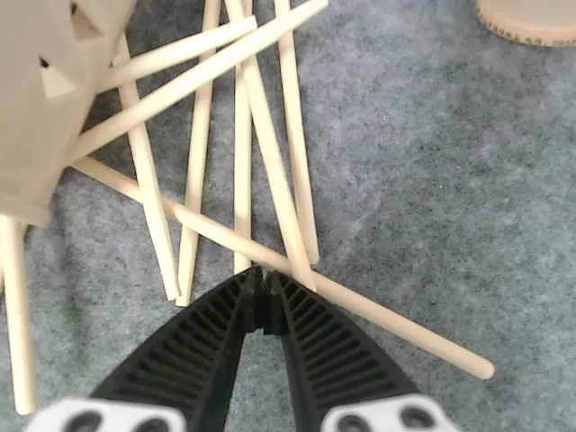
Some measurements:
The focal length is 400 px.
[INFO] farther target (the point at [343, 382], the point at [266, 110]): The point at [266, 110]
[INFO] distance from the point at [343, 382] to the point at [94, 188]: 11 centimeters
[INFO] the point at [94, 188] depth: 14 centimeters
